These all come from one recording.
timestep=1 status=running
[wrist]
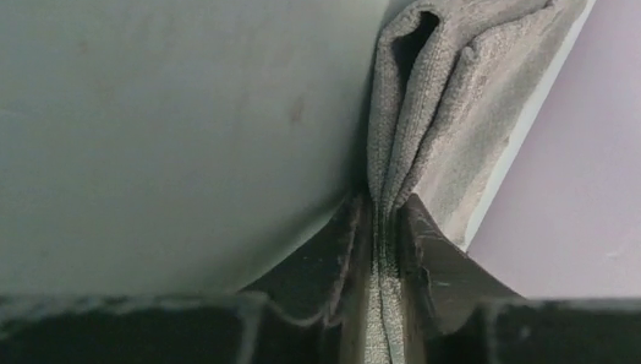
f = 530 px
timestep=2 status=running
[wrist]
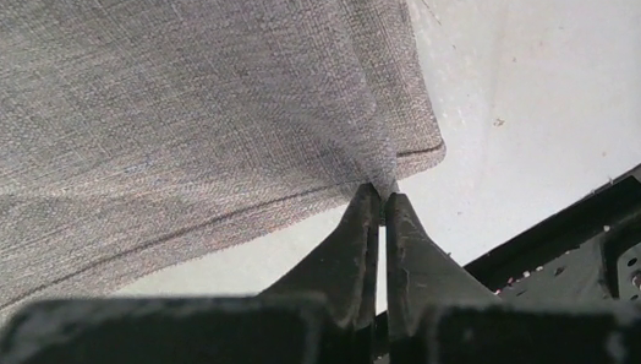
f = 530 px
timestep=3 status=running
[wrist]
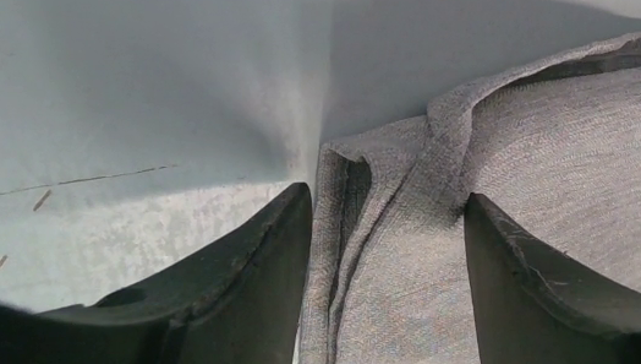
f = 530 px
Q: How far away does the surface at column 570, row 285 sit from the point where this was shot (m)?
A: 0.078 m, roughly.
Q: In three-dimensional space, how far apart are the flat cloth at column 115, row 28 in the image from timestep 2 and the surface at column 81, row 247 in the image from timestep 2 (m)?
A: roughly 0.076 m
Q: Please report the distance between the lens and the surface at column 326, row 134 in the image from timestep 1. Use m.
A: About 0.111 m from the camera.
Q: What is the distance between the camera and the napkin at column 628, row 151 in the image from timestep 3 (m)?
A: 0.192 m from the camera.
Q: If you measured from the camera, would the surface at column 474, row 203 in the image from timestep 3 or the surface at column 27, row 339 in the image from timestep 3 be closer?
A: The surface at column 27, row 339 in the image from timestep 3 is closest.
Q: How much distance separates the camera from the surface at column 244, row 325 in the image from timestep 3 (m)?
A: About 0.086 m from the camera.
